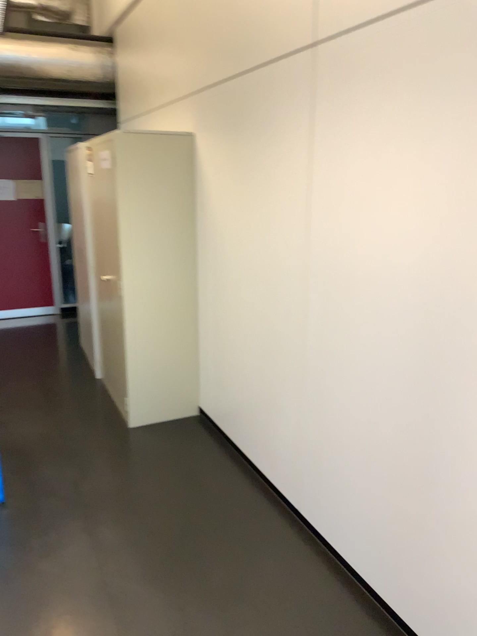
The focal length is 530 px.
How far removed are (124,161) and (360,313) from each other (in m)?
1.95

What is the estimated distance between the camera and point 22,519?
2.56 metres

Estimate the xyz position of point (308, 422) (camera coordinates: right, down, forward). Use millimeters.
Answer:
(313, 494, 2350)

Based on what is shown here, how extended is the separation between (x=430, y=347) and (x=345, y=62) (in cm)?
103

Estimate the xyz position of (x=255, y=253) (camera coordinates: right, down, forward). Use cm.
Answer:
(9, -28, 262)

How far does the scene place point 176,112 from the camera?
3.38 metres

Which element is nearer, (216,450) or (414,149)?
(414,149)

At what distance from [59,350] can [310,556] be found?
335cm

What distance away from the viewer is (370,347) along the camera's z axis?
191 centimetres

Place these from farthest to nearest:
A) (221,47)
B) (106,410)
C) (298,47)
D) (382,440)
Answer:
(106,410), (221,47), (298,47), (382,440)

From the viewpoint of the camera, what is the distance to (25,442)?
3.31 m

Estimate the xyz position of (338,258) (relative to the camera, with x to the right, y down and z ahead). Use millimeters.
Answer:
(383, -201, 2021)

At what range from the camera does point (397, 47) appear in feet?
5.33

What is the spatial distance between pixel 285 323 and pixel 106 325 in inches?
65.8

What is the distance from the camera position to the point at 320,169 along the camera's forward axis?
2049 mm

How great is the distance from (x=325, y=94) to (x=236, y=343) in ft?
4.68

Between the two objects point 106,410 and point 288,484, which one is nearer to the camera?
point 288,484

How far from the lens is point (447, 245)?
1516mm

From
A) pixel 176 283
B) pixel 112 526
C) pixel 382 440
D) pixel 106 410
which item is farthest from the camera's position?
pixel 106 410

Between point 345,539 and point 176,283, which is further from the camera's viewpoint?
point 176,283

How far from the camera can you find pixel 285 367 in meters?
2.48

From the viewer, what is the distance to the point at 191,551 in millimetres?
2355

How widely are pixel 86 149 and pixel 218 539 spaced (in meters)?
2.62
